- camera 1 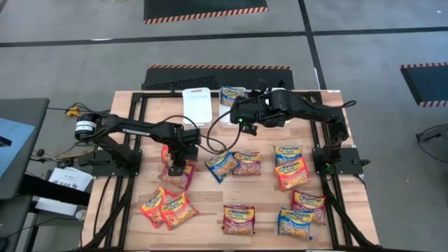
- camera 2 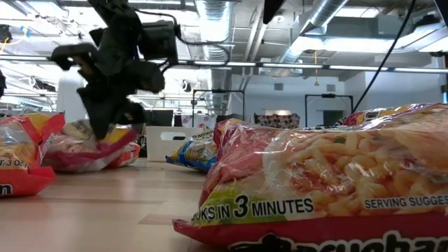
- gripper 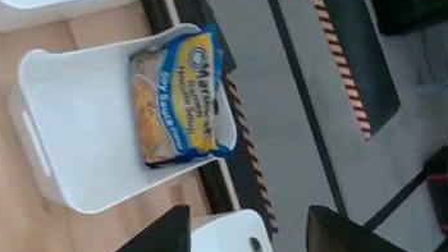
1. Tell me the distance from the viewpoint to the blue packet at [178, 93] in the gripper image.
16.2 in
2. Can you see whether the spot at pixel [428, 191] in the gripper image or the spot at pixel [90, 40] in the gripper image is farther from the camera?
the spot at pixel [428, 191] in the gripper image
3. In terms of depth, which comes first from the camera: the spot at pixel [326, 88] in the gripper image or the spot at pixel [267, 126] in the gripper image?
the spot at pixel [267, 126] in the gripper image
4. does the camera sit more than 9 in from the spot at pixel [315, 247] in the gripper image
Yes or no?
no
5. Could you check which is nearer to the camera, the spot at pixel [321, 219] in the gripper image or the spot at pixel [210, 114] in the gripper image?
the spot at pixel [321, 219] in the gripper image
